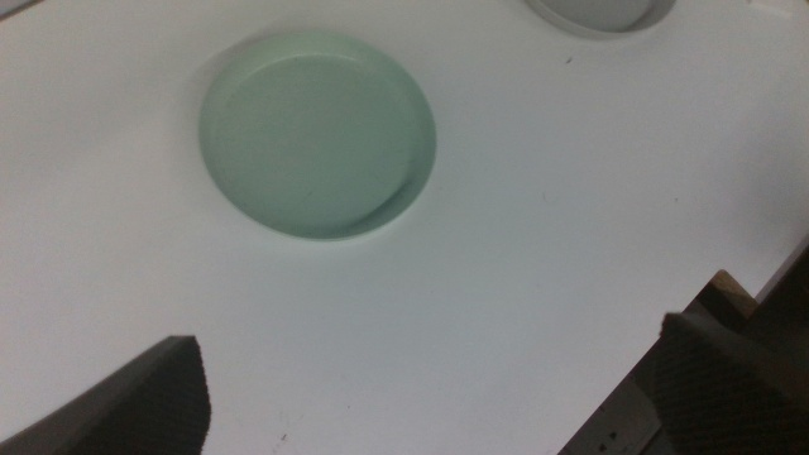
[request] Robot, how far are your fingertips from the green plate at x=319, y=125 in millimeters? Answer in a sentence.
[reply] That's about 385 millimetres.
